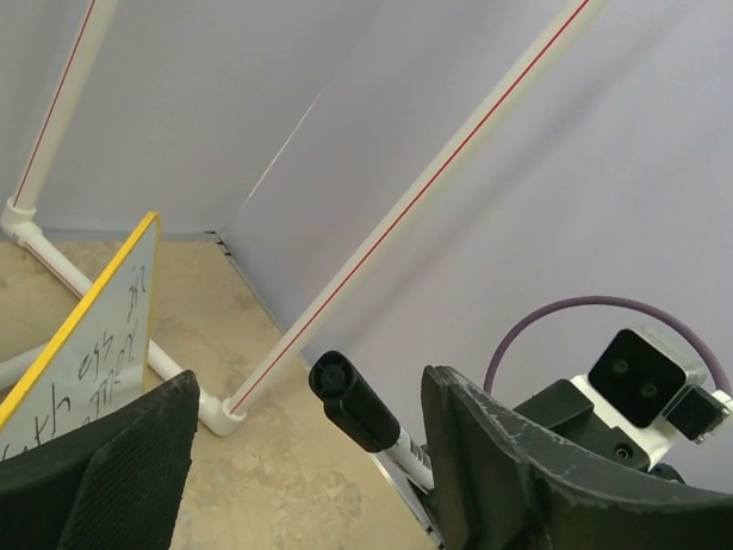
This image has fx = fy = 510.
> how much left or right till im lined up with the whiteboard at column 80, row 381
left: 16.4 cm
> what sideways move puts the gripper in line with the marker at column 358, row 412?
right: 1.1 cm
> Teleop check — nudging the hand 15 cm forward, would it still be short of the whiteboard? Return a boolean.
false
